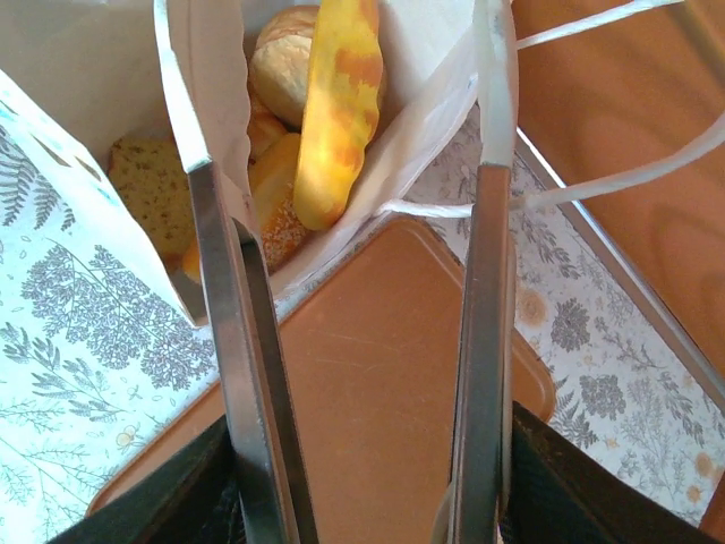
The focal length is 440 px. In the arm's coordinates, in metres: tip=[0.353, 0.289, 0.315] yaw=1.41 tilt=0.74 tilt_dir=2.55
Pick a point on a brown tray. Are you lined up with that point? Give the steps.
Brown tray: pixel (370, 345)
Going straight down, the gripper lands at: (244, 378)
Offset right in the picture ≈ 0.113 m
Offset up in the picture ≈ 0.028 m
Picture right, in the arm's axes = (cos(yaw), sin(yaw)) = (cos(1.41), sin(1.41)) = (0.160, 0.987)
Picture up, in the arm's axes = (-sin(yaw), cos(yaw)) = (-0.987, 0.160)
Move = offset right × picture right + offset up × picture up = 0.113 × (0.160, 0.987) + 0.028 × (-0.987, 0.160) = (-0.010, 0.116) m
Goal = tip + move = (0.353, 0.289) + (-0.010, 0.116) = (0.343, 0.405) m
Distance to move = √((-0.010)² + 0.116²) = 0.116 m
Lined up (within 0.02 m)? 0.116 ≥ 0.02, so no
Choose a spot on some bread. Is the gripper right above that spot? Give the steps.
Bread: pixel (147, 176)
Going straight down, the gripper lands at: (244, 378)
Offset right in the picture ≈ -0.073 m
Offset up in the picture ≈ 0.125 m
Picture right, in the arm's axes = (cos(yaw), sin(yaw)) = (cos(1.41), sin(1.41)) = (0.160, 0.987)
Picture up, in the arm's axes = (-sin(yaw), cos(yaw)) = (-0.987, 0.160)
Move = offset right × picture right + offset up × picture up = -0.073 × (0.160, 0.987) + 0.125 × (-0.987, 0.160) = (-0.135, -0.052) m
Goal = tip + move = (0.353, 0.289) + (-0.135, -0.052) = (0.218, 0.237) m
Distance to move = √((-0.135)² + (-0.052)²) = 0.145 m
Lined up (within 0.02 m)? 0.145 ≥ 0.02, so no
